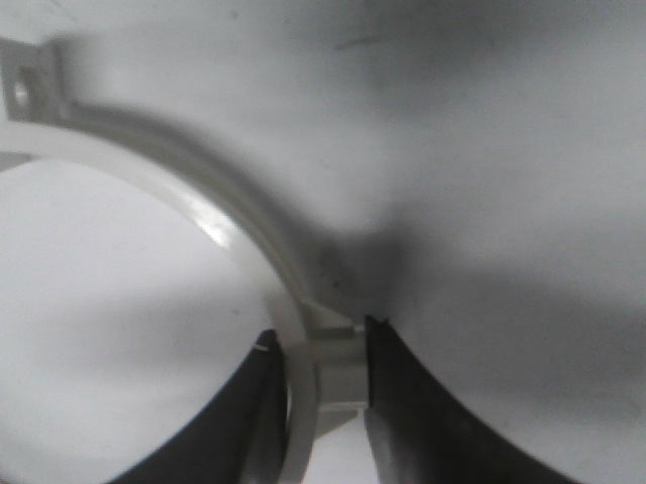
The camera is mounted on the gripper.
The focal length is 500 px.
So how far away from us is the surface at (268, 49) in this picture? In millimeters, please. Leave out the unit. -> 111
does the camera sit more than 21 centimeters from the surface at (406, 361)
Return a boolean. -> false
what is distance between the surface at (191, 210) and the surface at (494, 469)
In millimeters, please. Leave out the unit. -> 67
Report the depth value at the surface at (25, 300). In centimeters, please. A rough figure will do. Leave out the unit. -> 13
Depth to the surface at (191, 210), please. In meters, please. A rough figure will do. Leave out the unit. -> 0.10
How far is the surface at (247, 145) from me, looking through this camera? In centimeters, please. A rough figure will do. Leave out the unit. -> 12
